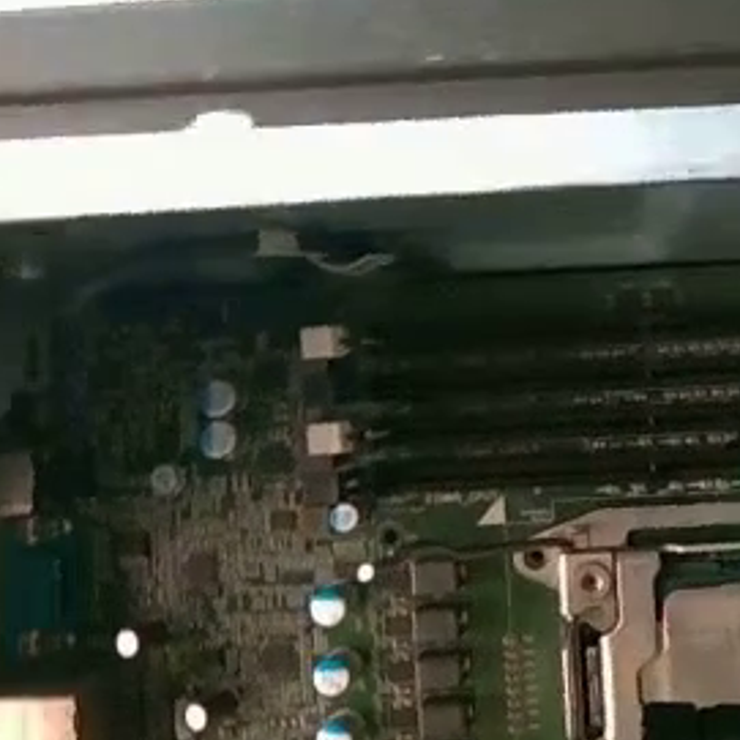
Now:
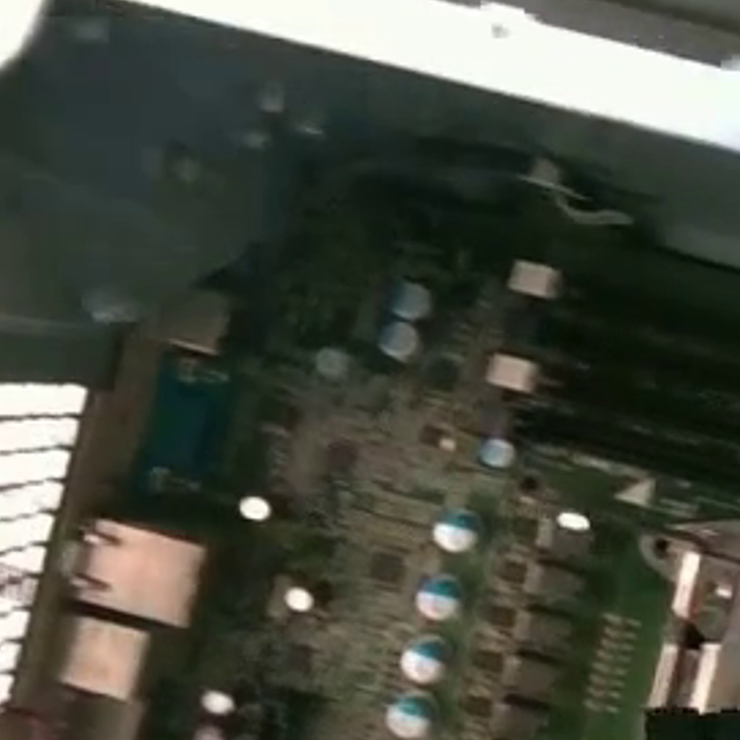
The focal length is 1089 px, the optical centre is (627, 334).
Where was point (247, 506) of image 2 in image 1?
[120, 643]
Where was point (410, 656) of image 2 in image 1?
[323, 737]
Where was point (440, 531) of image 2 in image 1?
[315, 608]
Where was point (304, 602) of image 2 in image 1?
[201, 718]
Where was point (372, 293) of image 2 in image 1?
[186, 400]
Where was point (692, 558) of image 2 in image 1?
[562, 560]
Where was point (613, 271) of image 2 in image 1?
[407, 309]
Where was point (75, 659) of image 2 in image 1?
out of view
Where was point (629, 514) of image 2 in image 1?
[494, 536]
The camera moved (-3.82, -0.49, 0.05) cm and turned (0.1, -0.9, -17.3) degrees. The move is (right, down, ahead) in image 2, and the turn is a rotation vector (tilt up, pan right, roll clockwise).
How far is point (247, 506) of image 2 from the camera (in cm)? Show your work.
Match in image 1: (120, 643)
Lens distortion: small
Corrected for the turn = (120, 643) rotated by (-0.1, 0.9, 17.3) degrees = (72, 482)
Shift in x = 72 - 247 = -175 px
Pixels from centre = 72 - 627 = -555 px
Depth = (focal length * move right - pixels from centre * move ahead) / shift = (1089 * (-3.82) - (-555) * 0.05) / (-175) = (-4159.98 - (-27.75)) / (-175) = -4132.23 / (-175) = 23.6 cm
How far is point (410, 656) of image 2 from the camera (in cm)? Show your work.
Match in image 1: (323, 737)
Lens distortion: small
Corrected for the turn = (323, 737) rotated by (-0.1, 0.9, 17.3) degrees = (235, 631)
Shift in x = 235 - 410 = -175 px
Pixels from centre = 235 - 627 = -392 px
Depth = (focal length * move right - pixels from centre * move ahead) / shift = (1089 * (-3.82) - (-392) * 0.05) / (-175) = (-4159.98 - (-19.6)) / (-175) = -4140.38 / (-175) = 23.7 cm
